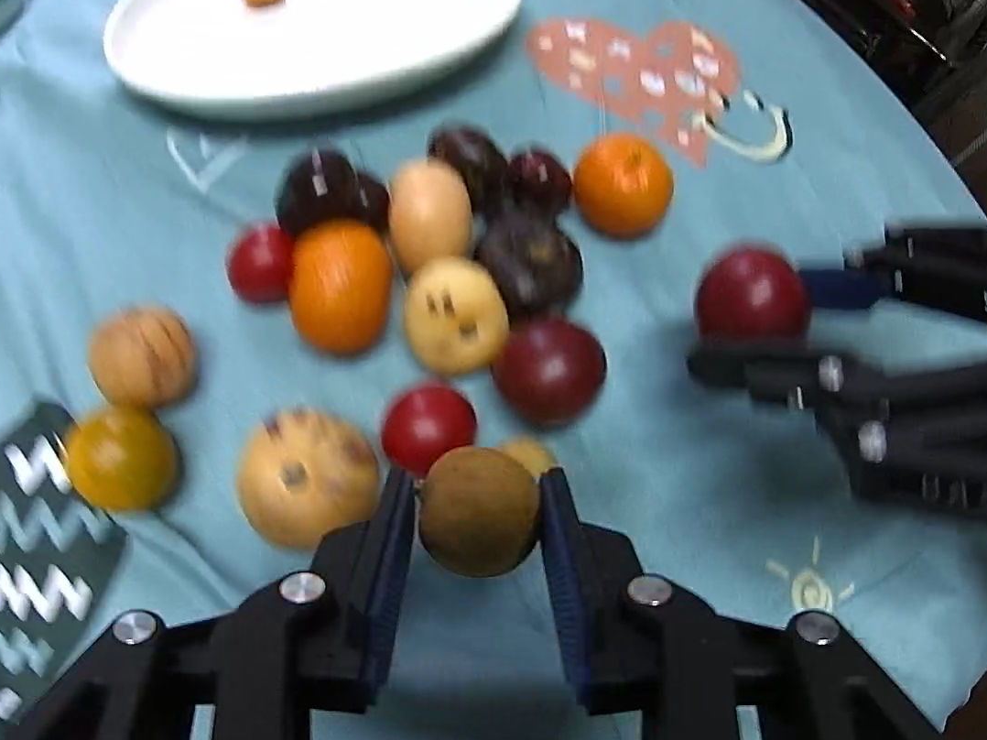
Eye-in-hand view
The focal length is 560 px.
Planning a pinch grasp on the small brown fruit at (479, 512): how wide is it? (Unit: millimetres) Approx. 24 millimetres
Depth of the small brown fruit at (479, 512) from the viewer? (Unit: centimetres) Approx. 10.6 centimetres
